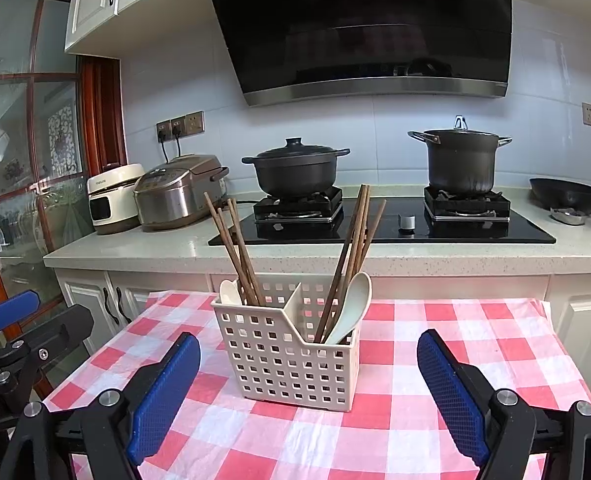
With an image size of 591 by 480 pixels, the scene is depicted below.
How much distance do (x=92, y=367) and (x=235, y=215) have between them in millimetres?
387

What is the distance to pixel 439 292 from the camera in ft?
1.705

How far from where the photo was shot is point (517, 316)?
1.382 feet

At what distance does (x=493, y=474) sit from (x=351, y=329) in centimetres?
26.5

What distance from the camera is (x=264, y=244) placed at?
65.4cm

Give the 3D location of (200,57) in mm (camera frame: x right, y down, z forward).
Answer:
(-405, -769, 1070)

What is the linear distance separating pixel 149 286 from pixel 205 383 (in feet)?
1.431

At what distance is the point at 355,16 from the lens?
0.704m

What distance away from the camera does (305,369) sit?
30.4cm

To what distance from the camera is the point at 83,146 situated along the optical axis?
1169 mm

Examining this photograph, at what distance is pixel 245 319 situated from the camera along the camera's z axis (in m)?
0.302

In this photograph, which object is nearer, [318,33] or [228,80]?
[318,33]

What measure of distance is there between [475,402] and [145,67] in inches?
62.30

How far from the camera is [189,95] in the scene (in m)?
1.140

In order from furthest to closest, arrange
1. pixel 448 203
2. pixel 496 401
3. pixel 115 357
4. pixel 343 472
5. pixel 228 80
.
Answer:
pixel 228 80, pixel 448 203, pixel 115 357, pixel 343 472, pixel 496 401

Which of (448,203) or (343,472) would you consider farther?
(448,203)

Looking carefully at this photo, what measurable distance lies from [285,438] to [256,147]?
1044mm

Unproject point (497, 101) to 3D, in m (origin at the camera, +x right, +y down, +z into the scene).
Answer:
(0.717, -0.516, 0.835)

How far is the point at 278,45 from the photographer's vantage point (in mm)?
817

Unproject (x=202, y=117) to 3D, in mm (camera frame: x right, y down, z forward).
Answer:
(-391, -513, 1155)

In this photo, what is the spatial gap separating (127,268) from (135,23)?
0.961 metres

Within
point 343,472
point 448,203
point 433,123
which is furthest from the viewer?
point 433,123

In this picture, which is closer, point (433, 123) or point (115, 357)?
point (115, 357)
